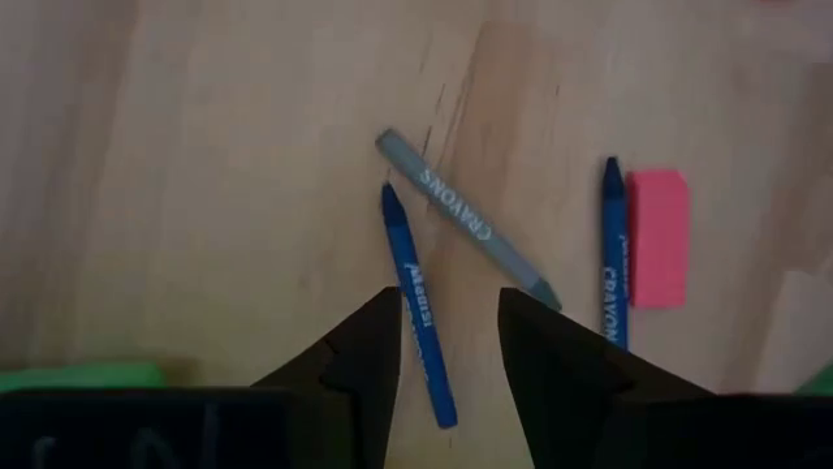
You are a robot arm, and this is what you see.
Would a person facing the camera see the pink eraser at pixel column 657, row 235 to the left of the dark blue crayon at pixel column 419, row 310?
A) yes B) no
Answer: A) yes
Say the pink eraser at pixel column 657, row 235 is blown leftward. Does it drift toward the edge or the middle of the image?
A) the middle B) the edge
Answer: A) the middle
